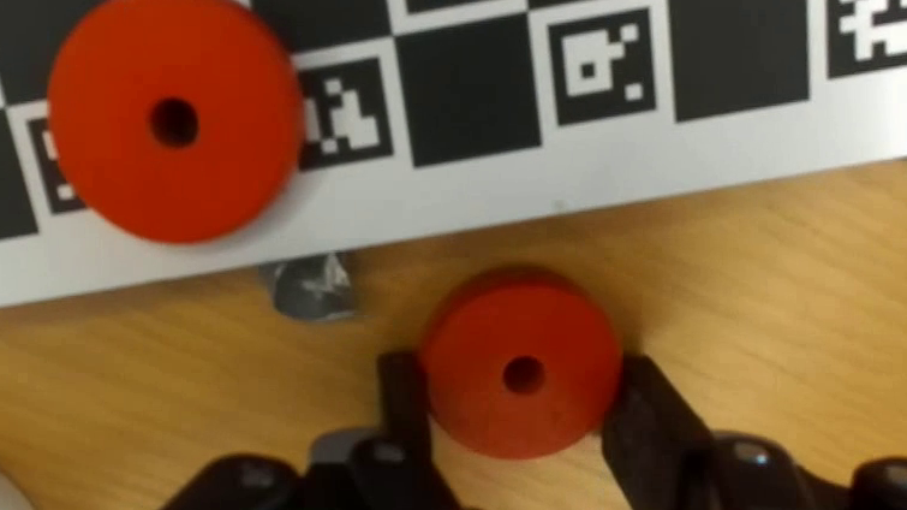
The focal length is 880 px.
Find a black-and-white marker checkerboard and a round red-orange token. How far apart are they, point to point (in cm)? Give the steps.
Black-and-white marker checkerboard: at (591, 29), depth ≈ 12.9 cm
Round red-orange token: at (175, 92), depth ≈ 12.3 cm
Offset across the image ≈ 6.1 cm
Depth offset = 12.9 - 12.3 = 0.6 cm
Total distance = √(offset across the image² + depth offset²) = √(6.1² + 0.6²) = 6.1 cm
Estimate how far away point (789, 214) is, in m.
0.159
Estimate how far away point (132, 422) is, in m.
0.175
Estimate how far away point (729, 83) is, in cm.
13.1
